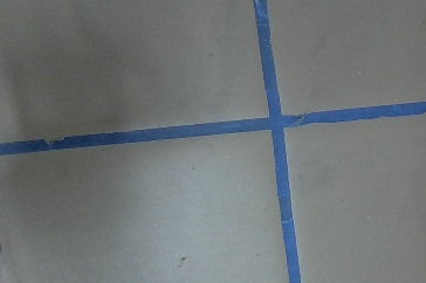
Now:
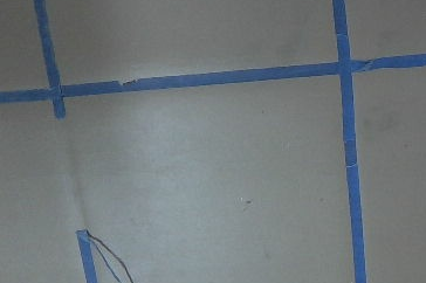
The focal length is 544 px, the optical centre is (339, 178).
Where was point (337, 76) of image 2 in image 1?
[269, 131]
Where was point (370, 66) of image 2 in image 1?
[302, 120]
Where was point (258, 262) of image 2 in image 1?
out of view
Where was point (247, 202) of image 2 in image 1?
[182, 259]
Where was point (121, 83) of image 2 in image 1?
[47, 141]
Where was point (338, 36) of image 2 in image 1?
[268, 92]
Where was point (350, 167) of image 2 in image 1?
[286, 223]
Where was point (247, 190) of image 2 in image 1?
[181, 246]
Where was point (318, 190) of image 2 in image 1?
[254, 245]
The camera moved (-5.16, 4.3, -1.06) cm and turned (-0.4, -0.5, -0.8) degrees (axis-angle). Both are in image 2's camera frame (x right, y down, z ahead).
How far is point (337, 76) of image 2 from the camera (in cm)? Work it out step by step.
Same point in image 1: (269, 131)
Lens distortion: small
With the camera's turn undone = (269, 131) rotated by (0.4, 0.5, 0.8) degrees = (274, 126)
Shift in x = 274 - 337 = -63 px
Pixels from centre = 274 - 339 = -65 px
Depth = (focal length * move right - pixels from centre * move ahead) / shift = (544 * (-5.16) - (-65) * (-1.06)) / (-63) = (-2807.04 - 68.9) / (-63) = -2875.94 / (-63) = 45.6 cm
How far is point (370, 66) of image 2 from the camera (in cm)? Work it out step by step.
Same point in image 1: (302, 120)
Lens distortion: small
With the camera's turn undone = (302, 120) rotated by (0.4, 0.5, 0.8) degrees = (308, 116)
Shift in x = 308 - 370 = -62 px
Pixels from centre = 308 - 339 = -31 px
Depth = (focal length * move right - pixels from centre * move ahead) / shift = (544 * (-5.16) - (-31) * (-1.06)) / (-62) = (-2807.04 - 32.86) / (-62) = -2839.9 / (-62) = 45.8 cm
